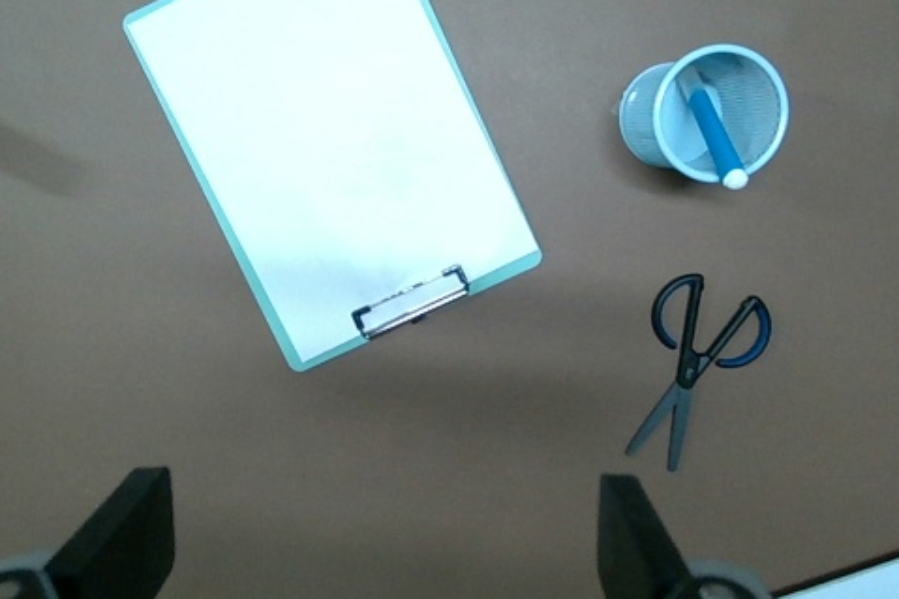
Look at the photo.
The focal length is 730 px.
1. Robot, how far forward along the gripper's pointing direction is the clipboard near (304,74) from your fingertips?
41.6 cm
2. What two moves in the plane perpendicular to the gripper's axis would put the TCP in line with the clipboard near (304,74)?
left by 9.0 cm / up by 13.1 cm
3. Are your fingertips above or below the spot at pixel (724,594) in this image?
above
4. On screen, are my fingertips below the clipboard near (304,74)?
yes
